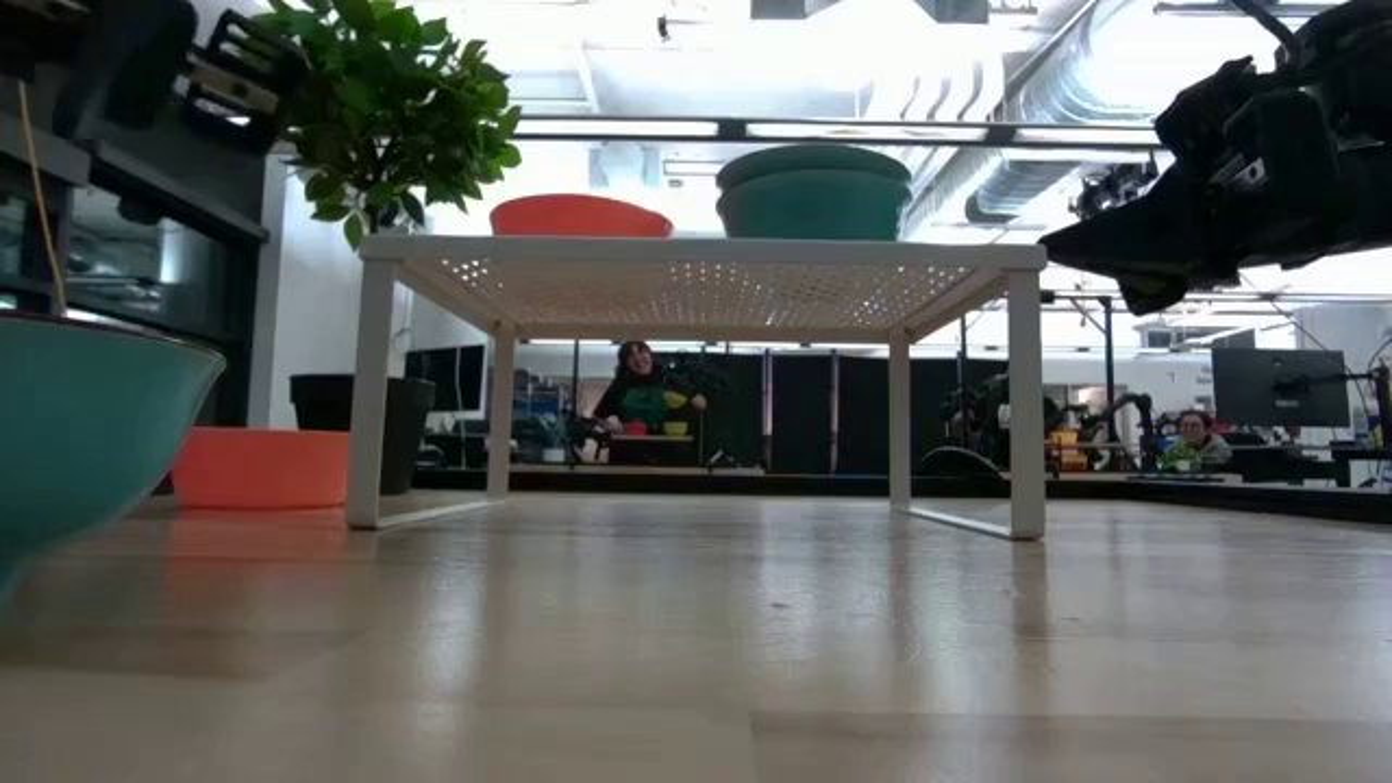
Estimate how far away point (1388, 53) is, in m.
0.371
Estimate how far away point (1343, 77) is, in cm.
38.5
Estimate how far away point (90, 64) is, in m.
0.234
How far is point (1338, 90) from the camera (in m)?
0.387
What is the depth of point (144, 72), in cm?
27.9
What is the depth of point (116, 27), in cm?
25.1
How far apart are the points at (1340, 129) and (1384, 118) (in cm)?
2.2
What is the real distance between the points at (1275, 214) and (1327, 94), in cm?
14.1
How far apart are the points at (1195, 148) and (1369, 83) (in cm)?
7.8
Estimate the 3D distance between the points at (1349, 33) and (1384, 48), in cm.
1.9
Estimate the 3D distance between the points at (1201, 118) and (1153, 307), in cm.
12.0
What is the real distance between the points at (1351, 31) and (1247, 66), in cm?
6.3
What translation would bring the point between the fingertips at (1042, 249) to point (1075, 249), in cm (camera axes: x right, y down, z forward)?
1.3, 0.2, -1.1
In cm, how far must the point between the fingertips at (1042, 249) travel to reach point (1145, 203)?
5.5
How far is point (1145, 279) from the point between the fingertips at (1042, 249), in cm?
6.1
